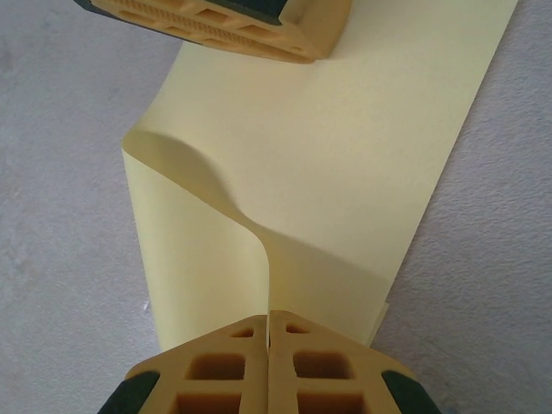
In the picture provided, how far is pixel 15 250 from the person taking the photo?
0.146 m

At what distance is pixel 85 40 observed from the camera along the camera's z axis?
149 millimetres

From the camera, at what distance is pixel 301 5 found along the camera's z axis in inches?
2.81

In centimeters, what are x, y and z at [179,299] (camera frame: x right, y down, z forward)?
(-3.0, 2.9, 11.2)

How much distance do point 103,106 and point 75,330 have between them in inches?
3.38

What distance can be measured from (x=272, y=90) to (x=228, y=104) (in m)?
0.015

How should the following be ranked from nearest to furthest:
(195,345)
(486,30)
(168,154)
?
(195,345), (486,30), (168,154)

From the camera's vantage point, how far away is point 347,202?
99 mm

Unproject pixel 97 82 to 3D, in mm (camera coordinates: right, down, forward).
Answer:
(-73, -51, 143)

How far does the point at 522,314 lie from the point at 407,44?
76 mm

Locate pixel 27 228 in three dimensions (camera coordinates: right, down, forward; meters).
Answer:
(-0.103, 0.009, 0.146)

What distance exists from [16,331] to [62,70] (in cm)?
11.0

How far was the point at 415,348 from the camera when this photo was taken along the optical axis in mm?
90

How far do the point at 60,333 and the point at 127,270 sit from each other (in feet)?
0.126

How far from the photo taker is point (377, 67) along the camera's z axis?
0.103 metres

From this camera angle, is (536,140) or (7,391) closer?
(536,140)

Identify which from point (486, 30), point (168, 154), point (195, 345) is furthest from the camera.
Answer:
point (168, 154)

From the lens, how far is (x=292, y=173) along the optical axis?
4.16 inches

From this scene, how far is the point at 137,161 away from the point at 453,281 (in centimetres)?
10.4

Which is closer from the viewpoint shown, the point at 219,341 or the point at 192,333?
the point at 219,341

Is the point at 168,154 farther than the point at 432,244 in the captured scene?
Yes

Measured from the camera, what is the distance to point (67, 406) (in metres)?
0.126

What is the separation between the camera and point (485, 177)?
9.0cm
